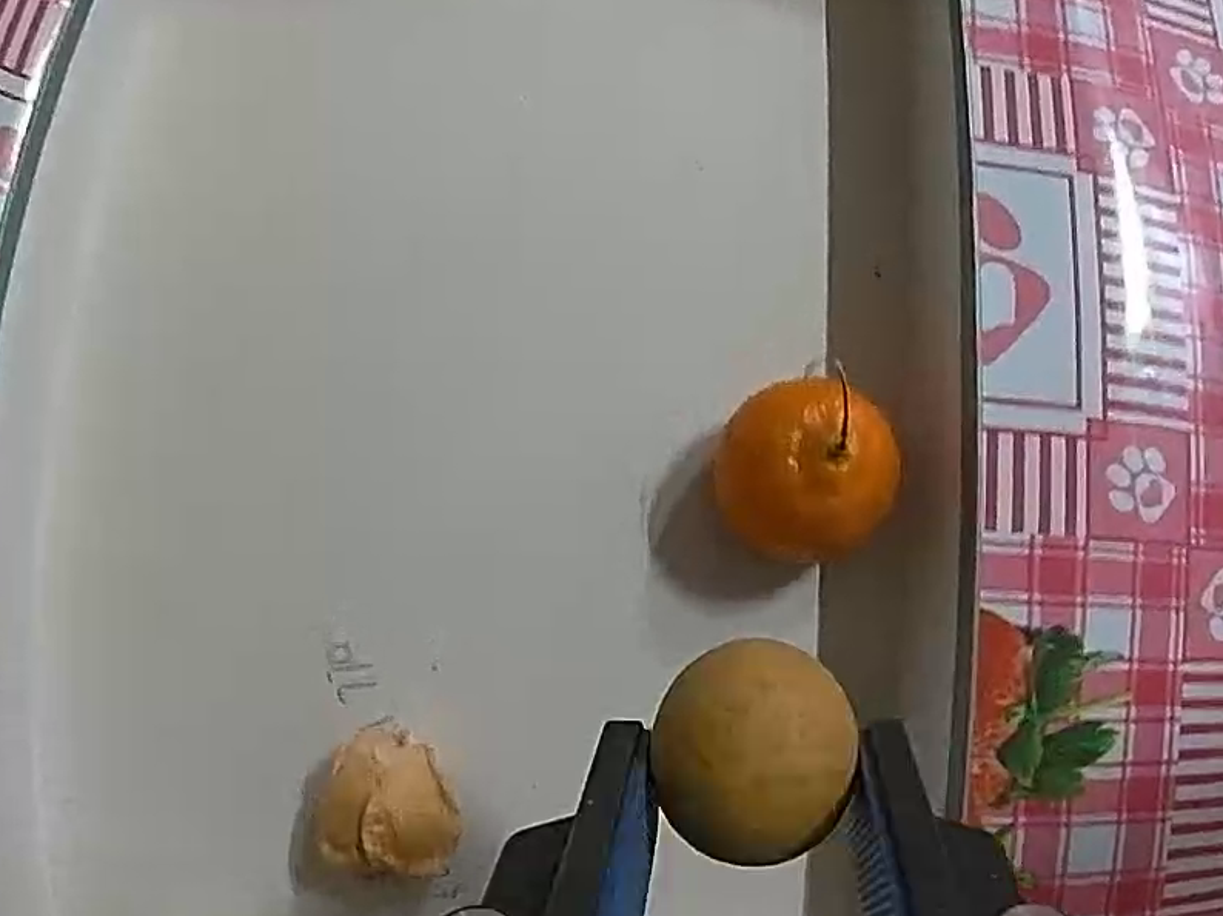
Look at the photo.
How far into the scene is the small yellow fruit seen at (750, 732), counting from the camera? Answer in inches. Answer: 4.3 inches.
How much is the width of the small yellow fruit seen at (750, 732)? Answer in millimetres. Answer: 25 millimetres.
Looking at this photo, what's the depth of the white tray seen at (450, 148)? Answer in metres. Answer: 0.218 metres.
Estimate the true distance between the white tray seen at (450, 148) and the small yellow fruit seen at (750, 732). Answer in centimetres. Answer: 17.6 centimetres.
